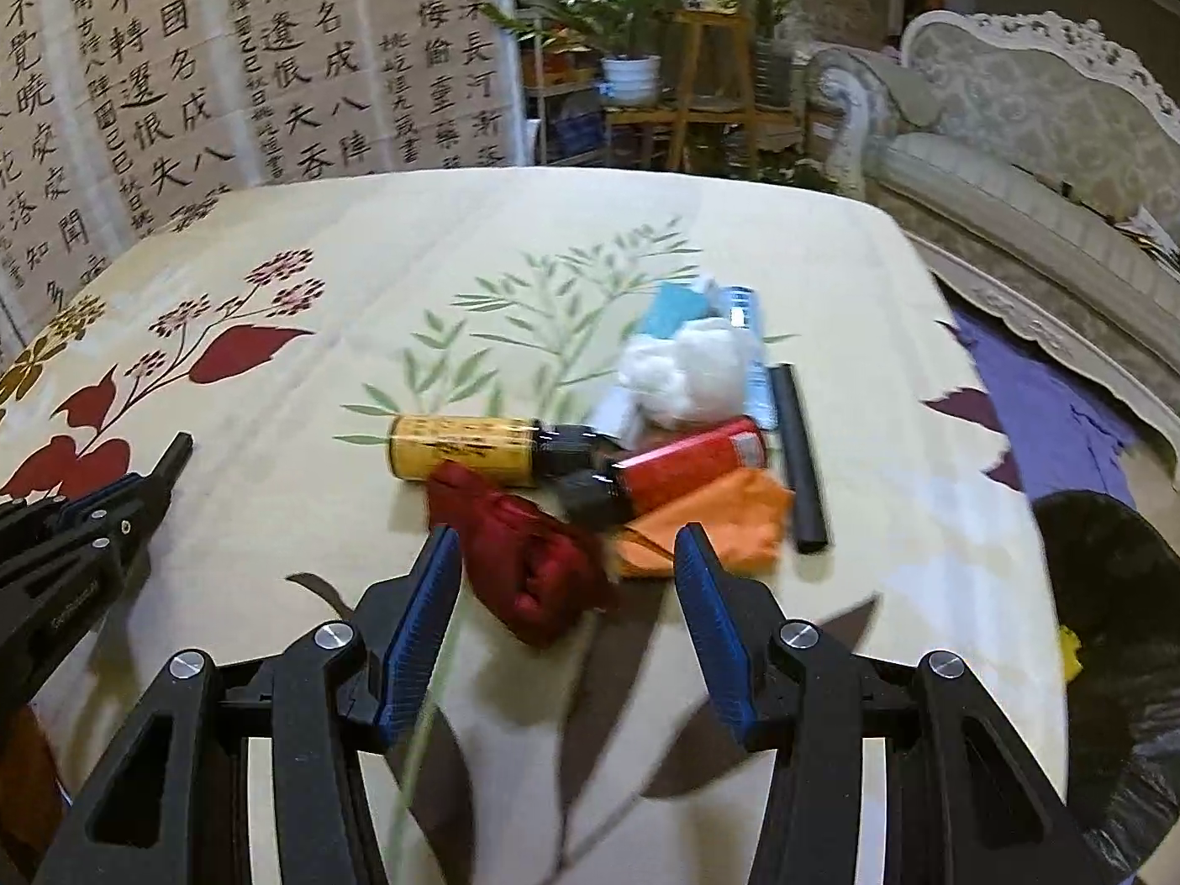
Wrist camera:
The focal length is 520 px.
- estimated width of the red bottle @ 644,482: 1.7 cm
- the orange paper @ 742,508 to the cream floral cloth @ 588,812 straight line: 10.0 cm
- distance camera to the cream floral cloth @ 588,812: 10.3 cm
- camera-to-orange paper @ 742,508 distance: 15.2 cm
